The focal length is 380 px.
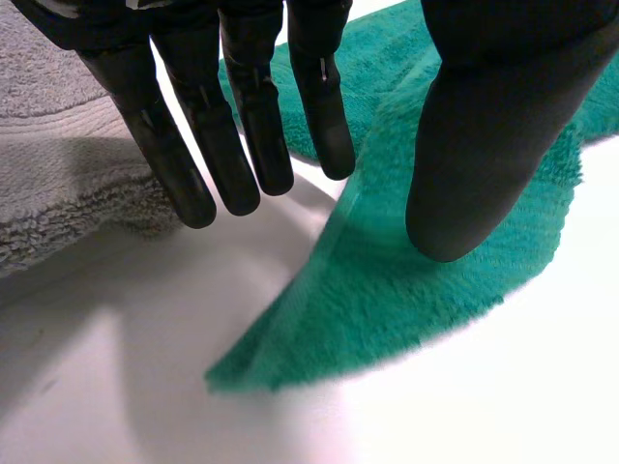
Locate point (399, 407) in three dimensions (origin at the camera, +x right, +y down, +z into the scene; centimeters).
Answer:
(3.1, 6.0, 13.1)

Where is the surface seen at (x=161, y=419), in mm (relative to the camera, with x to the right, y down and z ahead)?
(-48, 59, 121)

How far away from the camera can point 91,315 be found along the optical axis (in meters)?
0.14

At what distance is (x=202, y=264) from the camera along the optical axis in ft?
0.52

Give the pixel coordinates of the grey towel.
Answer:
(59,184)

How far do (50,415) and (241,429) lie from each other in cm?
6.0

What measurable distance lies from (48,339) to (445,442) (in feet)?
0.47

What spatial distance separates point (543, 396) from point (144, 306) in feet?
0.50

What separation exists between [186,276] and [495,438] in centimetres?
12.8

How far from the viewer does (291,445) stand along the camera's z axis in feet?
0.40

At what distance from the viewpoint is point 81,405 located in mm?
121

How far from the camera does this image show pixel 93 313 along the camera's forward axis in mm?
145

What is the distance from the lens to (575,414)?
134 millimetres

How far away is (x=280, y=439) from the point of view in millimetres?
122

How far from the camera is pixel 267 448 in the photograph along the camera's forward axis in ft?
0.40
